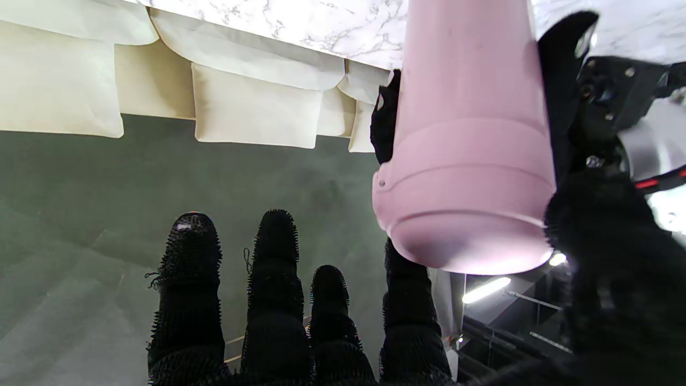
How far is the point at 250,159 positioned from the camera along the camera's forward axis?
67.0cm

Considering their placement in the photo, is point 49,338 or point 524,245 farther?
point 49,338

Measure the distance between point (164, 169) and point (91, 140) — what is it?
11.3cm

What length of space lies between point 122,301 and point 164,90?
0.377 metres

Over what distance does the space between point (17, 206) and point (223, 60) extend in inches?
15.95

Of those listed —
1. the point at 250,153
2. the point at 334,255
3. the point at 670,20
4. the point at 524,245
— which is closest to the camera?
the point at 524,245

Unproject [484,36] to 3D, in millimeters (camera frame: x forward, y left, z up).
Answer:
(113, -58, 63)

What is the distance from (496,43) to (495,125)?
3.6 centimetres

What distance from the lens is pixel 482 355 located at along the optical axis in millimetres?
2958

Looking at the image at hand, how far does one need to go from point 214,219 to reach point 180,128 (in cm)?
19.0

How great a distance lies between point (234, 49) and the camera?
23.15 inches

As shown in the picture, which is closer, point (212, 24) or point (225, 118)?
point (212, 24)

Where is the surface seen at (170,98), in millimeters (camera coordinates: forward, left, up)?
(540, 305, 181)

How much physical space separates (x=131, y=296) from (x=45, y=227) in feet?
0.549

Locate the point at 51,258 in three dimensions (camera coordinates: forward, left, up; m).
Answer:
(0.424, 0.419, -0.091)

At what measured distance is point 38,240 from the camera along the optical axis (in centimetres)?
41.3

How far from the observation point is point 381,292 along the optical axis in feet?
3.294

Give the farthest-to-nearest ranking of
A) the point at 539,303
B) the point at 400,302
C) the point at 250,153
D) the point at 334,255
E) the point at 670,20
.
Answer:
the point at 539,303 → the point at 334,255 → the point at 250,153 → the point at 670,20 → the point at 400,302

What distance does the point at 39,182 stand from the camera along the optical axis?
0.414 meters

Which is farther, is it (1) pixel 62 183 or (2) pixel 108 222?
(2) pixel 108 222

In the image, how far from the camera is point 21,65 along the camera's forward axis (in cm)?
39.4

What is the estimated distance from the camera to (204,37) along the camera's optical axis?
547mm

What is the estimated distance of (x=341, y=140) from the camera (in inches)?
33.56
